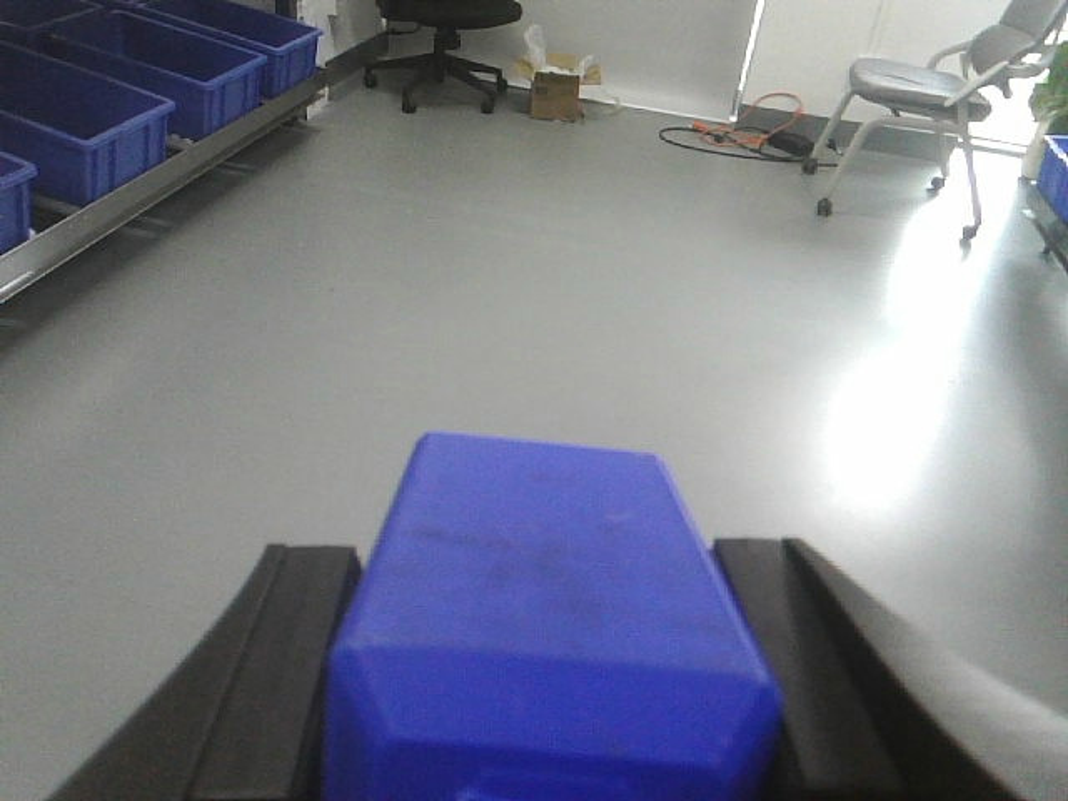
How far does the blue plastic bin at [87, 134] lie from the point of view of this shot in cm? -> It's roughly 208.6 centimetres from the lens.
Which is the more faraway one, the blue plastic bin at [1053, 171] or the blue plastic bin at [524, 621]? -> Looks like the blue plastic bin at [1053, 171].
